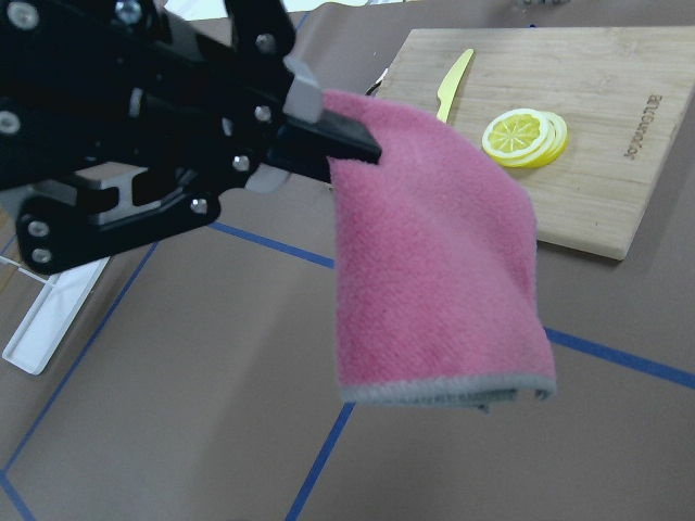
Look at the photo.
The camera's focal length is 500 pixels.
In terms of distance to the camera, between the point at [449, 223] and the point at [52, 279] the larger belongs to the point at [52, 279].
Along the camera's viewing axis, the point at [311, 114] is 15.2 centimetres out.
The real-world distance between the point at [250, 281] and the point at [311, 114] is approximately 44.6 centimetres.
